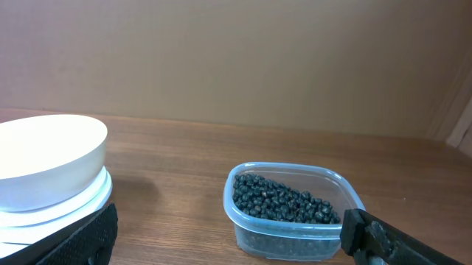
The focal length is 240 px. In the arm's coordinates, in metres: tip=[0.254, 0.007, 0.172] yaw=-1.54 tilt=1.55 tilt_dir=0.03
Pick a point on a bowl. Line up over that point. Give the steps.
Bowl: at (51, 143)
Spot straight below the gripper: below the image
Gap right in the image ≈ -0.277 m
Gap up in the image ≈ 0.254 m
Image right, in the arm's axes = (cos(yaw), sin(yaw)) = (cos(-1.54), sin(-1.54)) = (0.031, -1.000)
Image up, in the arm's axes = (-sin(yaw), cos(yaw)) = (1.000, 0.031)
Move = gap right · image right + gap up · image up = -0.277 · (0.031, -1.000) + 0.254 · (1.000, 0.031) = (0.245, 0.285) m
New position = tip + move = (0.254, 0.007) + (0.245, 0.285) = (0.499, 0.292) m
Distance to move = √(0.245² + 0.285²) = 0.376 m
Lined up to begin with (within 0.02 m)? 0.376 ≥ 0.02, so no
